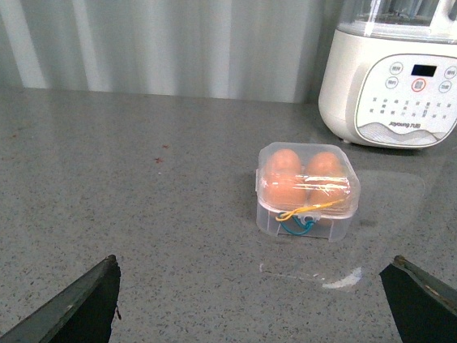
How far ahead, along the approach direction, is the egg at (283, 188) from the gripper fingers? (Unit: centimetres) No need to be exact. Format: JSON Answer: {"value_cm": 20}
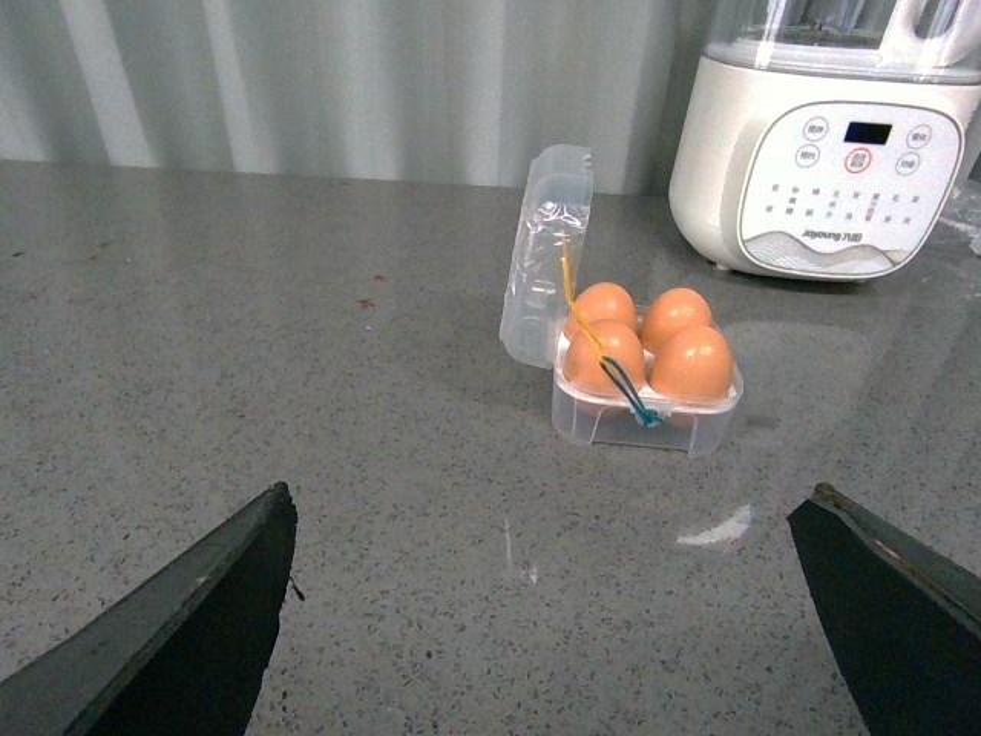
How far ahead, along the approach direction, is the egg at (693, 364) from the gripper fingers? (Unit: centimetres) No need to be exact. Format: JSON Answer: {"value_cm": 19}
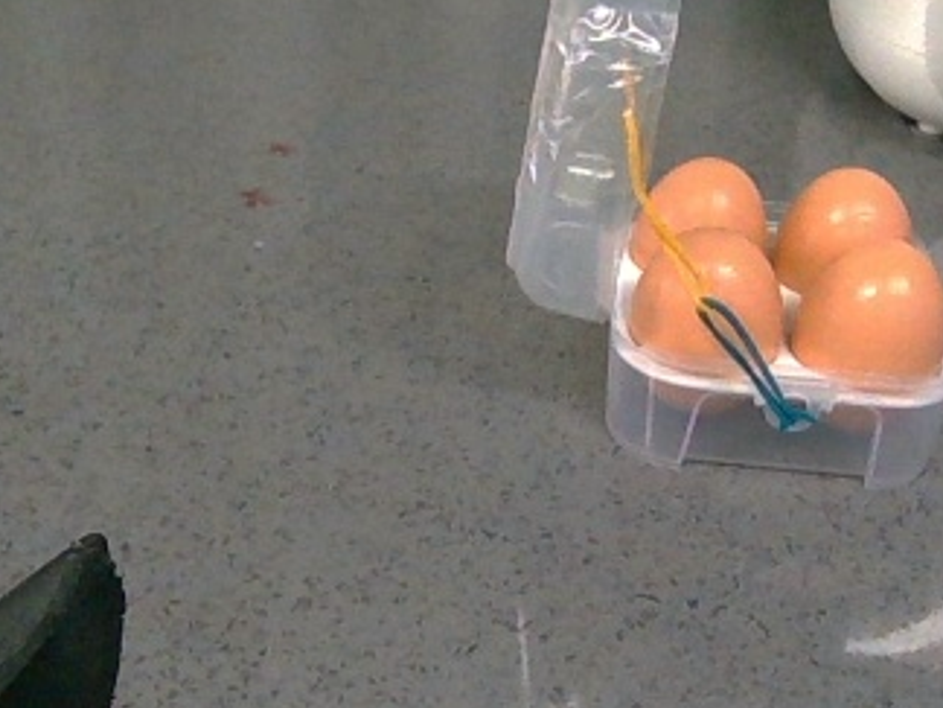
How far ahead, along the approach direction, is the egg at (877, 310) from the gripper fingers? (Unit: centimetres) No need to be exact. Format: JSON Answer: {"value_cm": 19}
